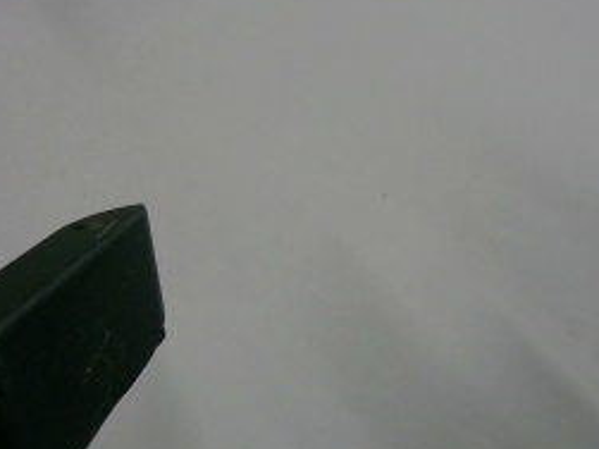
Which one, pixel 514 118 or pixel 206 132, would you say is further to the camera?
pixel 206 132

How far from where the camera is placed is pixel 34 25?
28.9 cm

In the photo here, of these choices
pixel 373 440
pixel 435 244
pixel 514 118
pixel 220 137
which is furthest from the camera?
pixel 220 137

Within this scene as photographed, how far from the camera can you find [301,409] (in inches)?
5.30

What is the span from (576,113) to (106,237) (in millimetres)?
163

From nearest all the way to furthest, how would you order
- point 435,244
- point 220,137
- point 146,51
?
point 435,244
point 220,137
point 146,51

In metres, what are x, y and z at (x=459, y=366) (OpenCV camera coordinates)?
(0.042, 0.037, 0.131)

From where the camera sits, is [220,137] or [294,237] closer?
[294,237]

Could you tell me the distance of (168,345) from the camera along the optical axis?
0.156 meters

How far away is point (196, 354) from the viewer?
0.497 ft

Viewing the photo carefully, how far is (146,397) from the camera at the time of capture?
0.483 ft

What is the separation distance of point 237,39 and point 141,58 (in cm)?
4.4

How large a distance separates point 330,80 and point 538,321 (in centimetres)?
12.9

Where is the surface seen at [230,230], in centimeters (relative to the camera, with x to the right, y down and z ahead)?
(-2.2, 0.2, 17.7)

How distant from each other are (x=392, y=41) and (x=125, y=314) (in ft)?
0.587

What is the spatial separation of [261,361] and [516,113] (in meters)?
0.123

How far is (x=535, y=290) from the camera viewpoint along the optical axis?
13.8cm

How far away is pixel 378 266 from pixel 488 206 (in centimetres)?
4.1

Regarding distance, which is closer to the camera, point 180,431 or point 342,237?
point 180,431

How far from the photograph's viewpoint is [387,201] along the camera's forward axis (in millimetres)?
169

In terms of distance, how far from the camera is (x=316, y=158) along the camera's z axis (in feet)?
0.617

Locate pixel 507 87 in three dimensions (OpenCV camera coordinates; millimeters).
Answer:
(79, -53, 190)

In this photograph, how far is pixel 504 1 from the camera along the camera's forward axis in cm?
22.3
